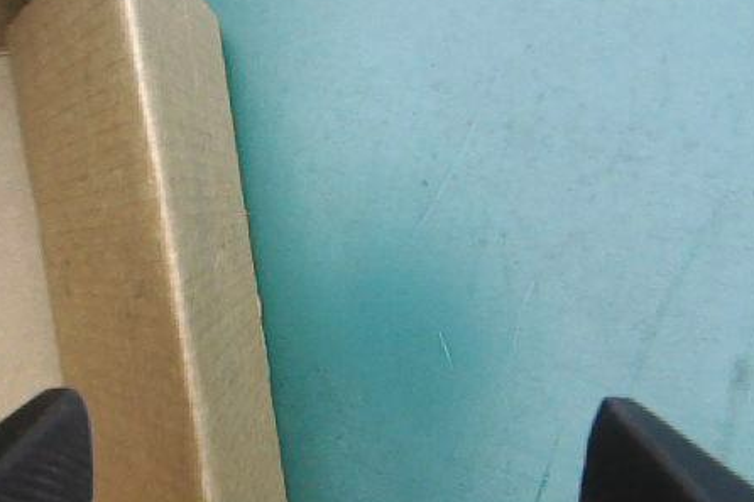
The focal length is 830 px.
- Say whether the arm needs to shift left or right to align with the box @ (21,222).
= left
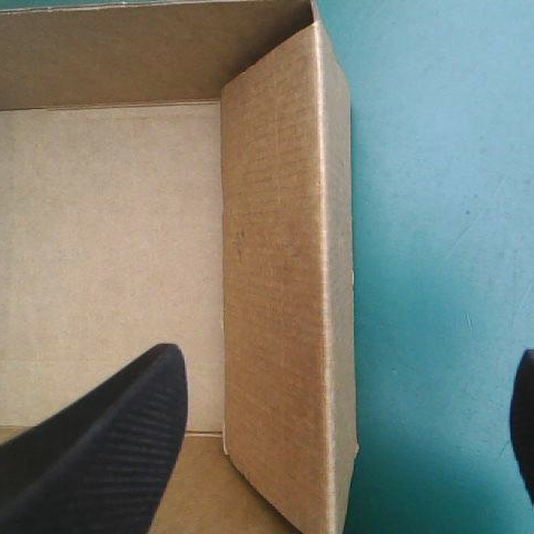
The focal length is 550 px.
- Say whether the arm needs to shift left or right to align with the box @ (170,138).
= left
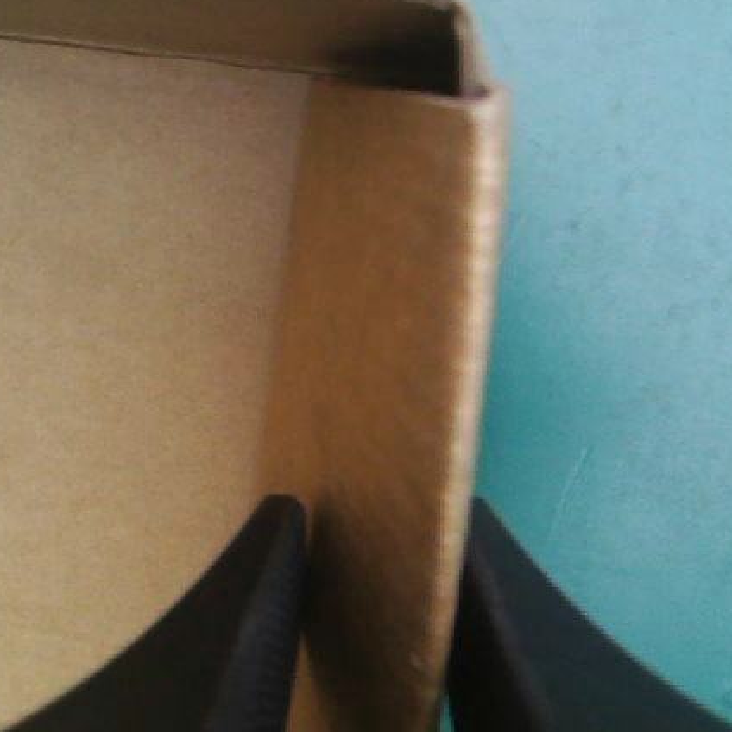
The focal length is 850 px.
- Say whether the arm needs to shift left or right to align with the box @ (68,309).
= left
